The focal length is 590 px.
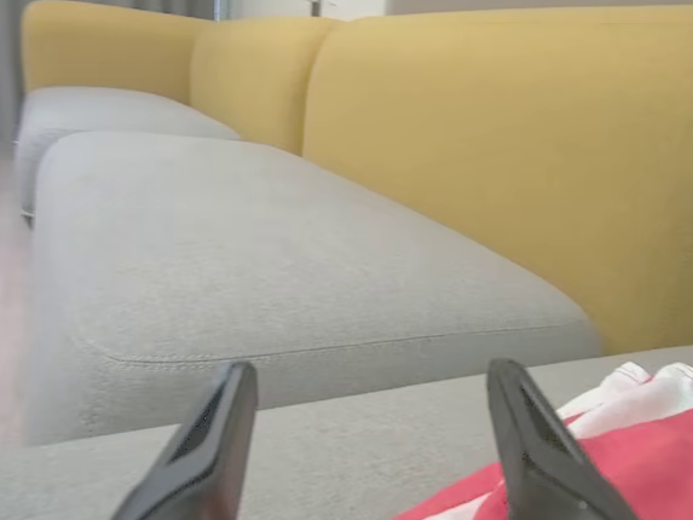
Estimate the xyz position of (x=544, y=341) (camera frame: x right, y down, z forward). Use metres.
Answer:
(0.203, 0.084, 0.592)

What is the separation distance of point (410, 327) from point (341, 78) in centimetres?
96.4

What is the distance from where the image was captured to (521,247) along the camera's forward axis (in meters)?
0.824

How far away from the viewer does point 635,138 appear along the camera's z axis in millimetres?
679

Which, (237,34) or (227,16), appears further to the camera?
(227,16)

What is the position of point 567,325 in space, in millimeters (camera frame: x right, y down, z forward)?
(238, 71, 624)

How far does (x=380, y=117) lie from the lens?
1204 millimetres

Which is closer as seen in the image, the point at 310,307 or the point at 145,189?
the point at 310,307

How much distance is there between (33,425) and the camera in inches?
18.43

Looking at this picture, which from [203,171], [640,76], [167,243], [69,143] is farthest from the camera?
[69,143]

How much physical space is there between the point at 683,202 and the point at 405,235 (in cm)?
31.7

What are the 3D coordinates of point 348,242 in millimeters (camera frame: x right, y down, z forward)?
(3, -18, 673)

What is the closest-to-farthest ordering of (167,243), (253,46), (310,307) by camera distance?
(310,307)
(167,243)
(253,46)

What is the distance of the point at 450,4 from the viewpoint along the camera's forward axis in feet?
5.030

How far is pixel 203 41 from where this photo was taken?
237.9 centimetres

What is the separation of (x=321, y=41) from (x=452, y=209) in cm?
76.9

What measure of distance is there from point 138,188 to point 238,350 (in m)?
0.441

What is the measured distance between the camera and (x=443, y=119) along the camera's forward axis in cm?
101.3

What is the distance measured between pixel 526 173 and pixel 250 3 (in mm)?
2380

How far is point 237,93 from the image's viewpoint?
1962mm

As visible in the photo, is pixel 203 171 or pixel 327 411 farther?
pixel 203 171

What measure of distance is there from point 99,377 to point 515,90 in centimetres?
68.3

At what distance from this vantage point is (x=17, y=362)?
1.040 m
